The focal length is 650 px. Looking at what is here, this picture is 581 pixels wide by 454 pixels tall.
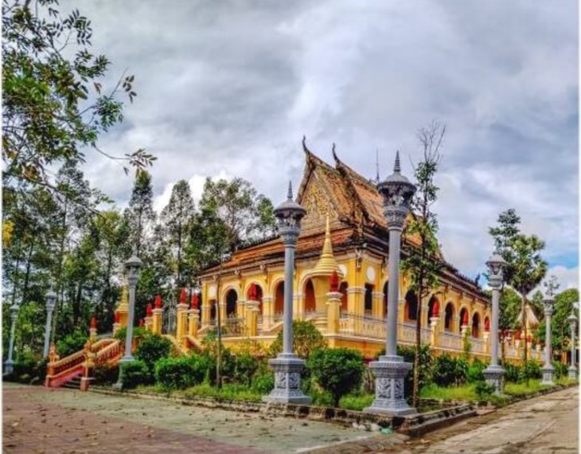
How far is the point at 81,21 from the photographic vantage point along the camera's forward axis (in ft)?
20.4

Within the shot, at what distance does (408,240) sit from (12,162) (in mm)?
16146

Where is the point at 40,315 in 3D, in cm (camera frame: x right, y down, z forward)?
(-1294, 456, 3378)

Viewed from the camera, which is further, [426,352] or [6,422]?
[426,352]

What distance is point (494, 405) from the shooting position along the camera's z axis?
43.9 ft

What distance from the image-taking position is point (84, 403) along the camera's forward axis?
520 inches

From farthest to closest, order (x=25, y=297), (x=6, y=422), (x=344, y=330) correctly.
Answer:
1. (x=25, y=297)
2. (x=344, y=330)
3. (x=6, y=422)

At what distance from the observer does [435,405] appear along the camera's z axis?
11.8 m

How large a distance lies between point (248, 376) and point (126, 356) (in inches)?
168

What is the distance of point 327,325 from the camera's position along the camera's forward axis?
16266mm

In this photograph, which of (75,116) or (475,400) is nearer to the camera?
(75,116)

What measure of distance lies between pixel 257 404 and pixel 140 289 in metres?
23.3

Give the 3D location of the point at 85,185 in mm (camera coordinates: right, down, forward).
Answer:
(-9334, -1867, 29672)

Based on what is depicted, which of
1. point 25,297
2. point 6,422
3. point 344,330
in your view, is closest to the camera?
point 6,422

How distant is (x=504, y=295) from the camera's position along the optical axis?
85.7 feet

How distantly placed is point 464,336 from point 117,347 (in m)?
10.8

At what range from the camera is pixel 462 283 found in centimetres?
2766

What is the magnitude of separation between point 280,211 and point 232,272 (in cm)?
1355

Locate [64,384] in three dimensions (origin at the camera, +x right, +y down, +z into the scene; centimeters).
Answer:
(-656, 455, 1888)

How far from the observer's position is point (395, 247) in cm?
1020

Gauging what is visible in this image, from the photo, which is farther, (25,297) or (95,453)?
(25,297)

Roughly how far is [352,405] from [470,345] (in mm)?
11635

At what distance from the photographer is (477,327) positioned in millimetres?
31453
